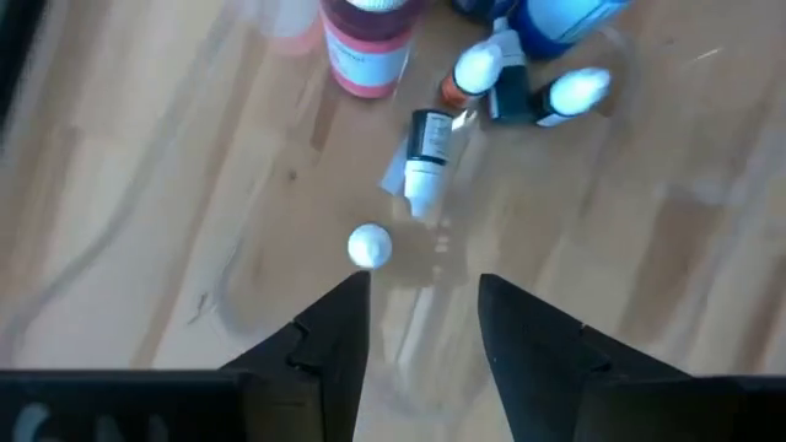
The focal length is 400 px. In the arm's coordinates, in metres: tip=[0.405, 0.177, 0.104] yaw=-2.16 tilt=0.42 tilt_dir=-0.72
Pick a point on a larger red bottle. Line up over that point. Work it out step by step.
Larger red bottle: pixel (370, 25)
Going straight down, the gripper lands at: (405, 274)
Error right in the picture ≈ -0.018 m
Error up in the picture ≈ 0.077 m
Picture right, in the arm's axes = (cos(yaw), sin(yaw)) = (cos(-2.16), sin(-2.16)) = (-0.556, -0.831)
Picture up, in the arm's axes = (-sin(yaw), cos(yaw)) = (0.831, -0.556)
Move = error right * picture right + error up * picture up = -0.018 * (-0.556, -0.831) + 0.077 * (0.831, -0.556) = (0.074, -0.028) m
Goal = tip + move = (0.405, 0.177) + (0.074, -0.028) = (0.479, 0.149) m
Length of the move = sqrt(0.074^2 + (-0.028)^2) = 0.079 m
Lined up before the move (within 0.02 m)? 0.079 >= 0.02, so no
